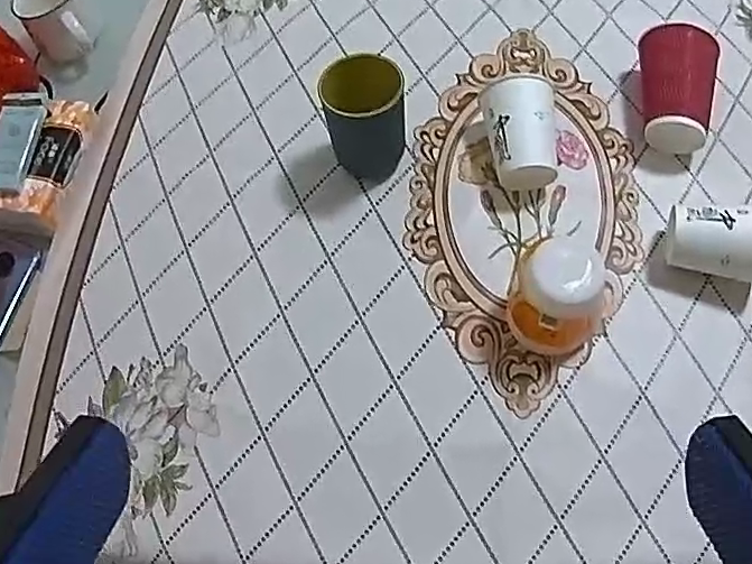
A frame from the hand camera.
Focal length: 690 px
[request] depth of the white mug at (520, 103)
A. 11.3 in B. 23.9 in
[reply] B
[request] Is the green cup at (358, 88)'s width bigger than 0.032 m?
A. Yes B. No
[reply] A
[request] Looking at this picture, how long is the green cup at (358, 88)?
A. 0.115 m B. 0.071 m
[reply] A
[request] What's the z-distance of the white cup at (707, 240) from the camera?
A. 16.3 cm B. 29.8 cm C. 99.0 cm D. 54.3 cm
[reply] D
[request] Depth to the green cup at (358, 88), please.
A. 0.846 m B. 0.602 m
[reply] B
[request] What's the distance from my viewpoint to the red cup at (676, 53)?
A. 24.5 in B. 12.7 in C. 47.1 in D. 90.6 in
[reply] A
